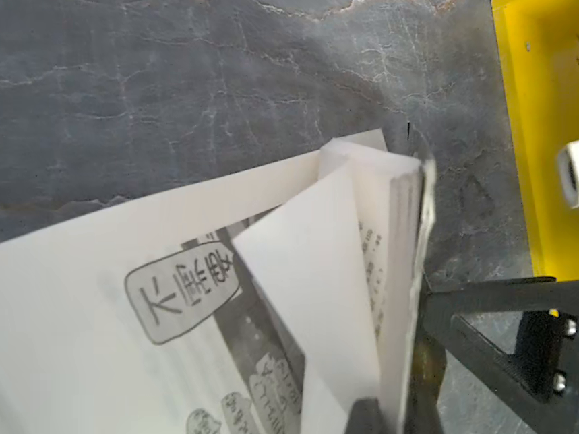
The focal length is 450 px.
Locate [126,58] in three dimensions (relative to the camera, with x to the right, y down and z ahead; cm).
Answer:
(-6.7, -6.4, 20.6)

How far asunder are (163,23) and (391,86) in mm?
148

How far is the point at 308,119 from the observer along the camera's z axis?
0.255 meters

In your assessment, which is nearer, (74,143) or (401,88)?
(74,143)

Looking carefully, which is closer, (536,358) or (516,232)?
(536,358)

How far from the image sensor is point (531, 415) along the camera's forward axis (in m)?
0.177

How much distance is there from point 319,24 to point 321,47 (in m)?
0.013

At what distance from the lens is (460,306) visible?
194mm

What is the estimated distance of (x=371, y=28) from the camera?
11.38 inches

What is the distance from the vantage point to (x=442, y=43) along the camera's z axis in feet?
1.092

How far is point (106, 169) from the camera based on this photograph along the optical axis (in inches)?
7.86

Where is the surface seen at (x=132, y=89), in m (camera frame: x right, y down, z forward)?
(-0.064, -0.052, 0.207)

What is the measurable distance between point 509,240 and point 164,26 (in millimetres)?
301

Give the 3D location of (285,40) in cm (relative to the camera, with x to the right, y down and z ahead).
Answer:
(-0.1, -9.2, 25.0)

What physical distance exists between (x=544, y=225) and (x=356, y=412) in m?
0.361

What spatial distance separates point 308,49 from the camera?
0.259m

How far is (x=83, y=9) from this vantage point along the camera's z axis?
0.651 ft

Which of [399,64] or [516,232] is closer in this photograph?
[399,64]

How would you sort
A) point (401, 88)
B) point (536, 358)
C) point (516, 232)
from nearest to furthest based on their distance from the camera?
point (536, 358)
point (401, 88)
point (516, 232)

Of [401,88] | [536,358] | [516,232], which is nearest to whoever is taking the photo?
[536,358]

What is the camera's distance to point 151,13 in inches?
8.37

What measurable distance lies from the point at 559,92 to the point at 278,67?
34.0 centimetres

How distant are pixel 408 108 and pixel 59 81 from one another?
20.4 cm
